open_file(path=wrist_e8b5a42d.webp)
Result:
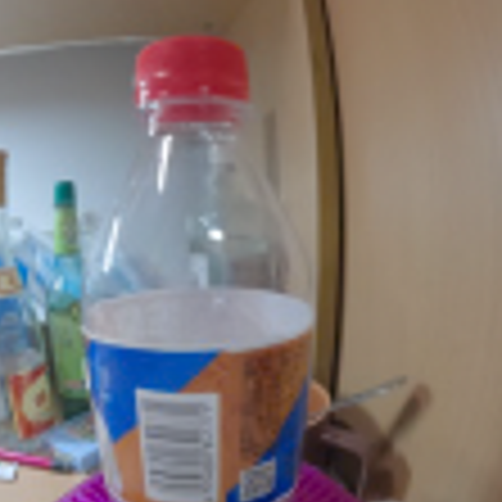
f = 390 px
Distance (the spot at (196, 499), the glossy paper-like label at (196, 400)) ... 2.6 cm.
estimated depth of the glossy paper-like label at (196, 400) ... 7.1 cm.
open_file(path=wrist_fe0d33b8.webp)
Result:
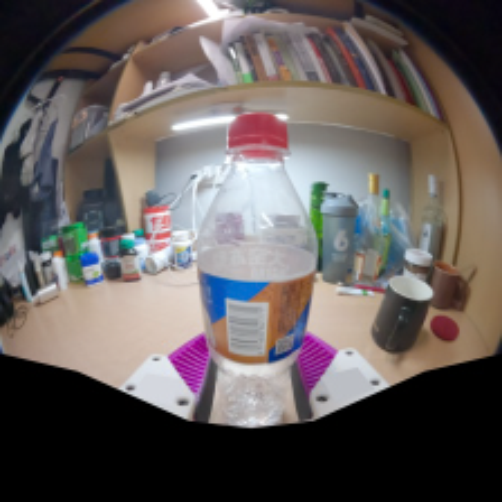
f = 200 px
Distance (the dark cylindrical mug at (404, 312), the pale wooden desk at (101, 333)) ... 48.0 cm.
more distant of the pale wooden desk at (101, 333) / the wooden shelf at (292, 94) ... The wooden shelf.
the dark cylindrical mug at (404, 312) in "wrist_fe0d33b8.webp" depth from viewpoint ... 19.3 cm.
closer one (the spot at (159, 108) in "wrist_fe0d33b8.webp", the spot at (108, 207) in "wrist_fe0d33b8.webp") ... The spot at (159, 108) in "wrist_fe0d33b8.webp".
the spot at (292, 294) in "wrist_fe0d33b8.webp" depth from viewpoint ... 8.1 cm.
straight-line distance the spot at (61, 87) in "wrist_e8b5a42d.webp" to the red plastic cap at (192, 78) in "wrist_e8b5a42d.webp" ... 62.4 cm.
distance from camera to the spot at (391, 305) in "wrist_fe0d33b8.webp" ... 21.9 cm.
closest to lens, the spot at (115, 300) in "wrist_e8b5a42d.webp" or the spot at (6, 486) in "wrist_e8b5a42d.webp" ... The spot at (115, 300) in "wrist_e8b5a42d.webp".
